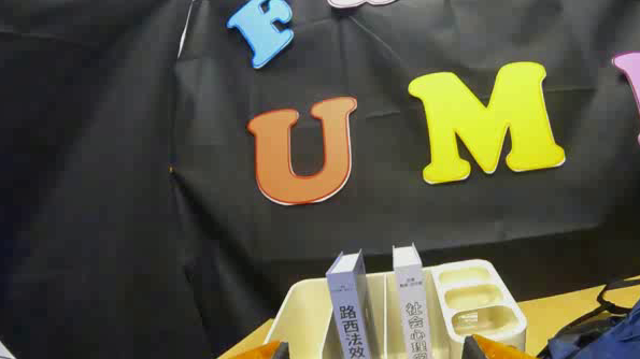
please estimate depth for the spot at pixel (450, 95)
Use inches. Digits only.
29.8
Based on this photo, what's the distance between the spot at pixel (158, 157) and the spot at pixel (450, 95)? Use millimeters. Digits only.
831
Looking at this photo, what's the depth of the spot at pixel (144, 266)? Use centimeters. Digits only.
81.6
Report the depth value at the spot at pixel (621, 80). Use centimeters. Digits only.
54.2
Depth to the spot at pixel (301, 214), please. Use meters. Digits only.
0.857
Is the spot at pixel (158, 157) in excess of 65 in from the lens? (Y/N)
N
